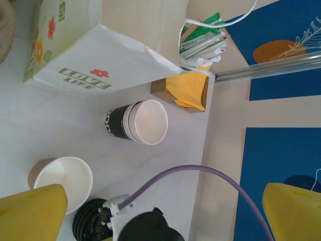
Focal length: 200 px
Operator: How far to go forward till I'm level with the kraft-brown cup @ (70, 181) (cm)? Digits only.
Robot: 21.3
Operator: The kraft-brown cup @ (70, 181) left of the gripper? (yes/no)
Robot: yes
